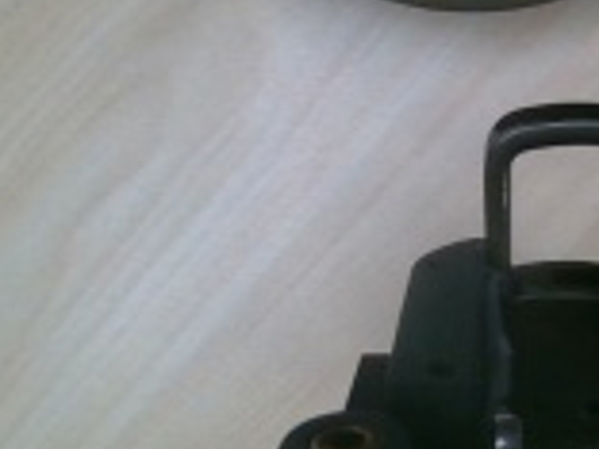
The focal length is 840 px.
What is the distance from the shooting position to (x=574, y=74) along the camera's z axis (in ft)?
0.670

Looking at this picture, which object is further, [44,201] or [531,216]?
[44,201]

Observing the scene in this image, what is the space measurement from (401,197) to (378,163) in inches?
0.42

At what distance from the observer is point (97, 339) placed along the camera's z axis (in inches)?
9.30

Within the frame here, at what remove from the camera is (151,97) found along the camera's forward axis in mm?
228

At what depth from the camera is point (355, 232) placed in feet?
0.720

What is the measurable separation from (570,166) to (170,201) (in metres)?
0.104

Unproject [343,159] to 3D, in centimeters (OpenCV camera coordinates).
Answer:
(1.2, -1.7, 21.9)

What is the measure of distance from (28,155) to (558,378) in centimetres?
16.8

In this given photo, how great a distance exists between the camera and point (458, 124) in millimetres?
212

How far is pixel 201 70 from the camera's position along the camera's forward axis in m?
0.224

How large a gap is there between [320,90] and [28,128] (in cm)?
7.6

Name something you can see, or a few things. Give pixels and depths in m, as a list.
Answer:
- small black key fob [566,347]: 0.105 m

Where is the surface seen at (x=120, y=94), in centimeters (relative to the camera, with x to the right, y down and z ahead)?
(-4.3, -3.3, 22.9)

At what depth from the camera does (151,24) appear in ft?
0.743

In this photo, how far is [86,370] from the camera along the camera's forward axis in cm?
23.7
